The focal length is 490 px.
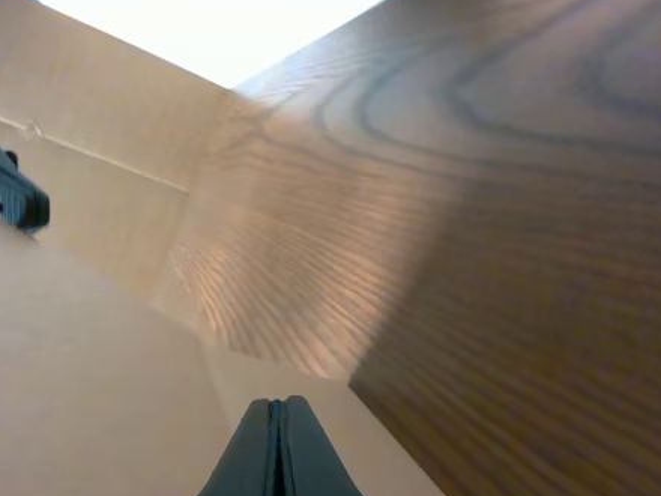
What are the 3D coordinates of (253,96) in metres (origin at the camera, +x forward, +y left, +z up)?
(0.704, 0.114, 0.220)

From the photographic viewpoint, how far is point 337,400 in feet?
0.855

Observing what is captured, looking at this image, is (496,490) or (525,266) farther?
(525,266)

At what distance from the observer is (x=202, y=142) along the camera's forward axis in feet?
3.015

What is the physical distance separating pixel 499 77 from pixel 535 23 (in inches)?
1.14

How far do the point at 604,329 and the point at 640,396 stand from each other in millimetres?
24

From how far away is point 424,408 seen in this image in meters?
0.238

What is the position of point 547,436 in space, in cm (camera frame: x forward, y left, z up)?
(18.4, -7.8, -6.8)

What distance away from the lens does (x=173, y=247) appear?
899 mm

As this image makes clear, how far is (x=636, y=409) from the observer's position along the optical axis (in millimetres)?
163

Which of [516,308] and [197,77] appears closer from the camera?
[516,308]

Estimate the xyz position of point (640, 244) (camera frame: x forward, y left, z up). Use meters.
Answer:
(0.178, -0.106, 0.001)

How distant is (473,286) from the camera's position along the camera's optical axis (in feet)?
0.776

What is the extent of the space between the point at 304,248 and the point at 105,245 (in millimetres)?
635

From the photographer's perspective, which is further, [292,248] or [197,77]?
[197,77]

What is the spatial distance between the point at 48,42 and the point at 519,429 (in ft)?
3.059

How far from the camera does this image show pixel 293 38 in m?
0.587

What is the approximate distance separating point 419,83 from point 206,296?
15.45 inches

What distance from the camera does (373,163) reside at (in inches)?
13.84

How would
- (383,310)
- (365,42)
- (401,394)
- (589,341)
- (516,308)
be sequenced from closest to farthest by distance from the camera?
(589,341), (516,308), (401,394), (383,310), (365,42)

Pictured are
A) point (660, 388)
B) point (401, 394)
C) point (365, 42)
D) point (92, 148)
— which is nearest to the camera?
point (660, 388)

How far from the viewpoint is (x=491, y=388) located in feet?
0.690

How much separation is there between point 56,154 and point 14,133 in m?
0.076
